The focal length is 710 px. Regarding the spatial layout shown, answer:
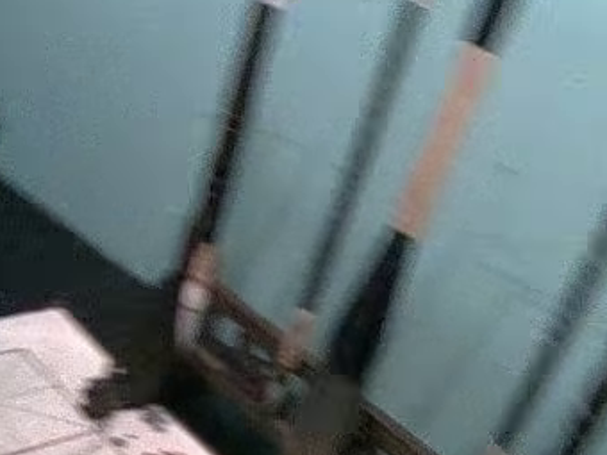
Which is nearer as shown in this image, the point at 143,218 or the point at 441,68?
the point at 441,68

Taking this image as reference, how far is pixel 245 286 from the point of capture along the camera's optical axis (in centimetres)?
57.3

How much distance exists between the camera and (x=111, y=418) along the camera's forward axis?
44.5 centimetres

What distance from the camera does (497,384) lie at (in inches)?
17.18

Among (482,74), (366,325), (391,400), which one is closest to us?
(482,74)

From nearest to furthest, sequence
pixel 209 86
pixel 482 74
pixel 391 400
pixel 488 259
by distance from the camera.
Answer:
pixel 482 74 < pixel 488 259 < pixel 391 400 < pixel 209 86

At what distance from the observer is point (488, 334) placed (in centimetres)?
44.1

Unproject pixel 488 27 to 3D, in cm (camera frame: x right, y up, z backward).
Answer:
(7.3, 7.9, -29.2)

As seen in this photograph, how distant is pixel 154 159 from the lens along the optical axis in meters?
0.64

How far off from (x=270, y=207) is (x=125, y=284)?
0.559 ft

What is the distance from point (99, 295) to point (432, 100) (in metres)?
0.32

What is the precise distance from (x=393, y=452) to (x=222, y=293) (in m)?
0.15

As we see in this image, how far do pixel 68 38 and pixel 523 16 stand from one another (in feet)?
1.50

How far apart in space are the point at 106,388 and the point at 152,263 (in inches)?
8.53

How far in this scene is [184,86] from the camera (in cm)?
60.3

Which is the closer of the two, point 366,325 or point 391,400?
point 366,325

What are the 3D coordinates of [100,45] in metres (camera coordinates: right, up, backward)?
(-0.192, 0.171, -0.670)

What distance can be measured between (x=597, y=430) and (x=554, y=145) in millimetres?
193

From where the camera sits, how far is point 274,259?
554mm

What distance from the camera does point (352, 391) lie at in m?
0.33

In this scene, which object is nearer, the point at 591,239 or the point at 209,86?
the point at 591,239

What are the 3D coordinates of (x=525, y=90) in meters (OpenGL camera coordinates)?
(0.130, 0.080, -0.428)

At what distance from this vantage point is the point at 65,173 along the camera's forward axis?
723 millimetres
